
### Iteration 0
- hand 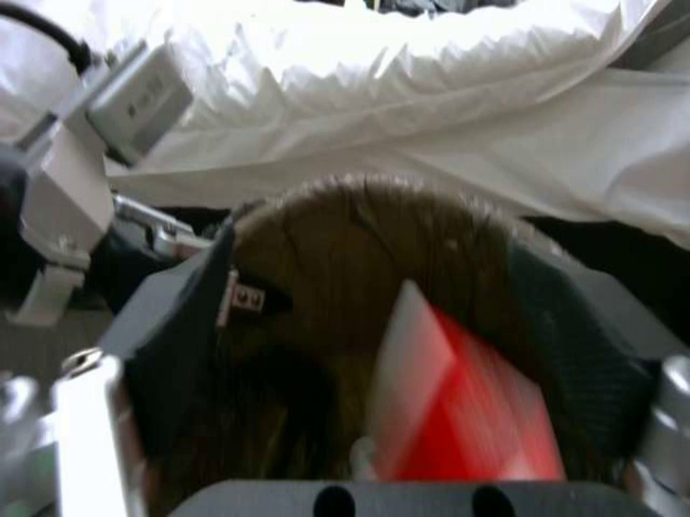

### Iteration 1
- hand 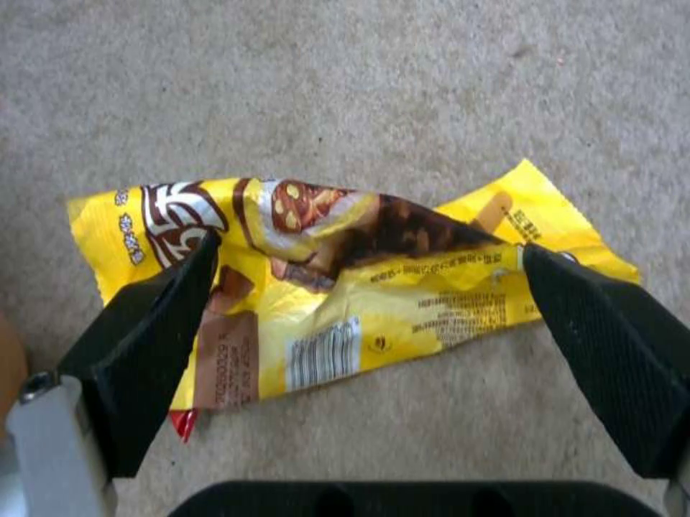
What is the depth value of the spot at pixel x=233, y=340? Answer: 13.8 cm
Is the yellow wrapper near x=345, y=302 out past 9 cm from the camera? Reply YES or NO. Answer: YES
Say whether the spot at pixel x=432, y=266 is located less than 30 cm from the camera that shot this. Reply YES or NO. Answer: YES
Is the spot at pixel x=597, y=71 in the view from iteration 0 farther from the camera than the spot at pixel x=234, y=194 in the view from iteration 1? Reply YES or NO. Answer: YES
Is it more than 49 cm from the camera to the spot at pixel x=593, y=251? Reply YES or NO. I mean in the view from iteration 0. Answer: YES
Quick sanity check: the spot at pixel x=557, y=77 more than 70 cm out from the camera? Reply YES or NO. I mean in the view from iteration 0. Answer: NO
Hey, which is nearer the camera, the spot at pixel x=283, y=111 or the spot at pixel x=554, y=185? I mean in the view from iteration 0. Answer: The spot at pixel x=283, y=111
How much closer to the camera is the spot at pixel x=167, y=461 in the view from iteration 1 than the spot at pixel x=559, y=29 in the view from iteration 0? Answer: 36.9 cm
